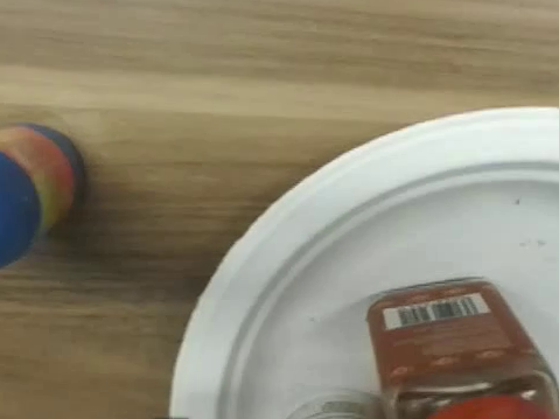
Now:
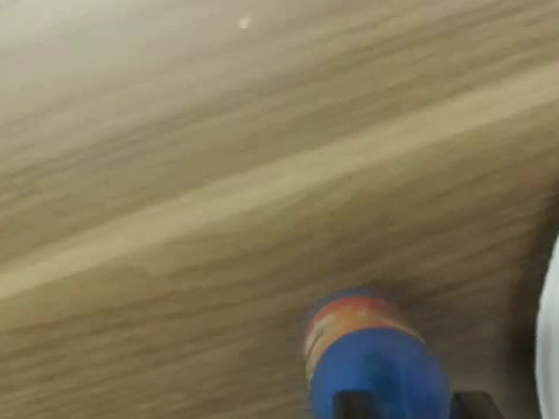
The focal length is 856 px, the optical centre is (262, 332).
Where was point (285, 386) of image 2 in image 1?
out of view
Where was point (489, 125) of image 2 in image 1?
[216, 116]
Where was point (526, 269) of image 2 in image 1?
[210, 265]
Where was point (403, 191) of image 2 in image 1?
[118, 146]
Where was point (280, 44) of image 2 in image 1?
out of view
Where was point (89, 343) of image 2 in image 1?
out of view
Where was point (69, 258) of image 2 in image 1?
out of view
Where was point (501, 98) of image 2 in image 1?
[234, 95]
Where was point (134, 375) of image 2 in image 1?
out of view
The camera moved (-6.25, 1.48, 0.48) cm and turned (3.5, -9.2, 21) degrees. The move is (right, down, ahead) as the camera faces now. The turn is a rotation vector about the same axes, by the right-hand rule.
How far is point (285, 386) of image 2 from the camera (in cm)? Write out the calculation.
Same point in image 1: out of view, so can't triangulate
Depth by eye ≈ 30.0 cm
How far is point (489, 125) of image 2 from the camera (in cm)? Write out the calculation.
Same point in image 1: (216, 116)
Lens distortion: small
Without the rotation = (216, 116) rotated by (-3.5, 9.2, -21) degrees = (286, 176)
Parallax in x = 286 - 489 = -203 px
Pixels from centre = 286 - 262 = 24 px
Depth = (focal length × move right - pixels from centre × move ahead) / parallax = (856 × (-6.25) - 24 × 0.48) / (-203) = (-5350 - 11.52) / (-203) = -5361.52 / (-203) = 26.4 cm
